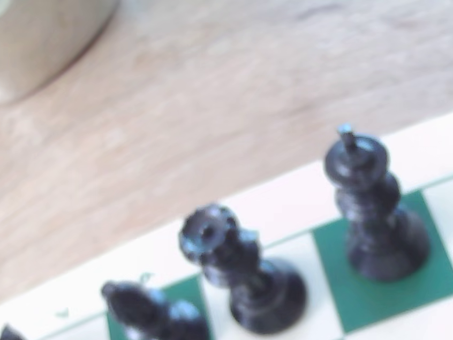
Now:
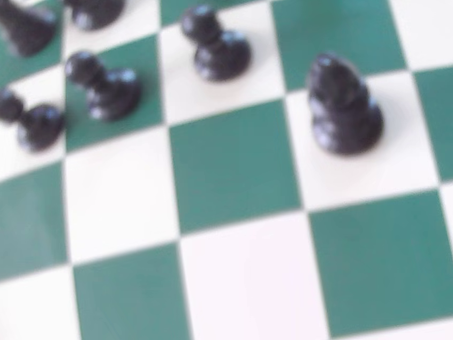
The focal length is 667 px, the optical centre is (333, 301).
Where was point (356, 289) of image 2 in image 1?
out of view
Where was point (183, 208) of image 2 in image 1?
out of view
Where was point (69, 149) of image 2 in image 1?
out of view
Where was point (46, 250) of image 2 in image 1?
out of view
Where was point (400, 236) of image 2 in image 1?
out of view
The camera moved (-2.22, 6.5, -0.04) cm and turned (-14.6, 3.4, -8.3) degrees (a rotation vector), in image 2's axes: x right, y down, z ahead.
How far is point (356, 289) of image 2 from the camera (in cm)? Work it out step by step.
Match in image 1: out of view, so can't triangulate
Estimated depth: about 17.8 cm
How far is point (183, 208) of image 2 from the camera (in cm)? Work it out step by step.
Match in image 1: out of view, so can't triangulate
Estimated depth: about 18.7 cm
